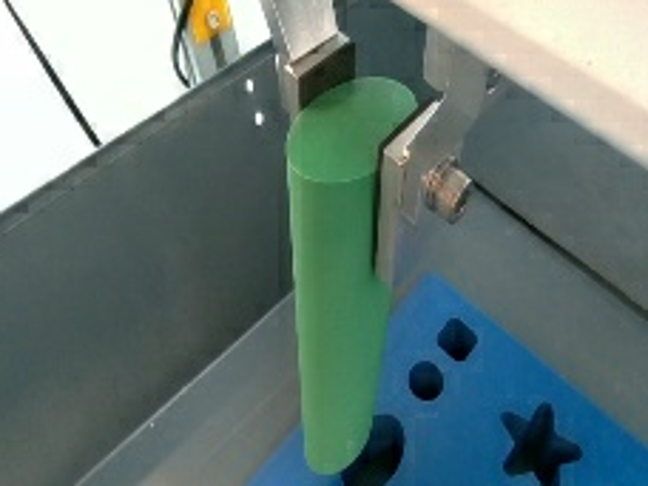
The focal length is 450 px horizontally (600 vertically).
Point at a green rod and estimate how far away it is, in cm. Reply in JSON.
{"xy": [339, 282], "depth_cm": 14.3}
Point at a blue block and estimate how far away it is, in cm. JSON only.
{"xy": [595, 467], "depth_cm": 25.0}
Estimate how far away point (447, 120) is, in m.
0.106
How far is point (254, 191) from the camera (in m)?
0.351
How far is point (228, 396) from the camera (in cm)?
35.6
